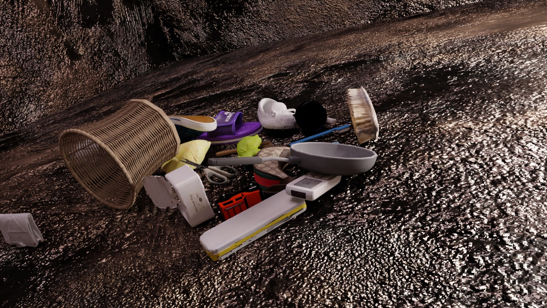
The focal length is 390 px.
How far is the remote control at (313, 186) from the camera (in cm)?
76.7
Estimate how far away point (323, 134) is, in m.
1.039
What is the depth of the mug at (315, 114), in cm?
111.1
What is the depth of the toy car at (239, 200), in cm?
77.8
